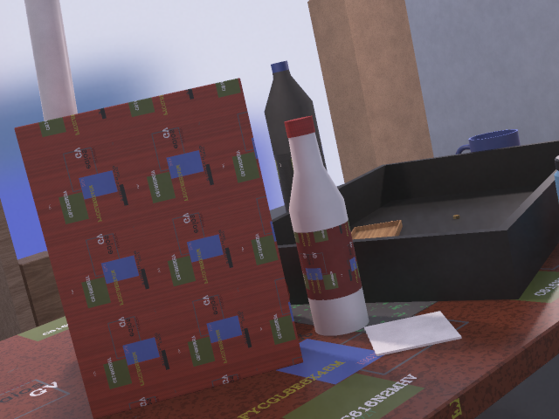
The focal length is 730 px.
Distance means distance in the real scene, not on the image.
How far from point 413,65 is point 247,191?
191.6cm

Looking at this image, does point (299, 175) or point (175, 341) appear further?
point (299, 175)

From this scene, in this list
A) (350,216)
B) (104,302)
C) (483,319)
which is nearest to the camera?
(104,302)

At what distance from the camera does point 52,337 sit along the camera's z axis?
1015 millimetres

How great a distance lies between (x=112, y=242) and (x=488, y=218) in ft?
2.183

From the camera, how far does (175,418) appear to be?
65.7 cm

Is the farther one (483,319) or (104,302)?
(483,319)

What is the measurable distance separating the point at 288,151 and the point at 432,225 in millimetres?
280

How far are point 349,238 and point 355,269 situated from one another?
33 mm

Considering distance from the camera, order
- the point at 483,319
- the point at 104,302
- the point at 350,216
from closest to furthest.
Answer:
1. the point at 104,302
2. the point at 483,319
3. the point at 350,216

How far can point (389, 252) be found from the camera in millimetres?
835

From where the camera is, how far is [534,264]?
83.8 cm

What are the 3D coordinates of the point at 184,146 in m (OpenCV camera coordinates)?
(-0.088, -0.059, 0.678)

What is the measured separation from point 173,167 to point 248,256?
0.111 meters

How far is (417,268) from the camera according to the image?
0.822 m

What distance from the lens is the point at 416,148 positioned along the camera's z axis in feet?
8.165

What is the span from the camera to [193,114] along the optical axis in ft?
2.217

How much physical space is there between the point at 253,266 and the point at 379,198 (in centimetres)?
75.1

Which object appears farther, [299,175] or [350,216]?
[350,216]

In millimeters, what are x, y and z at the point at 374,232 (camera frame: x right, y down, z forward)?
(155, 38, 1200)

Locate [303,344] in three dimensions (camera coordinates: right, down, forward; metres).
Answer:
(0.025, 0.143, 0.776)

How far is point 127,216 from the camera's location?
676 millimetres

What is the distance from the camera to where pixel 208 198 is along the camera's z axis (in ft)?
2.256
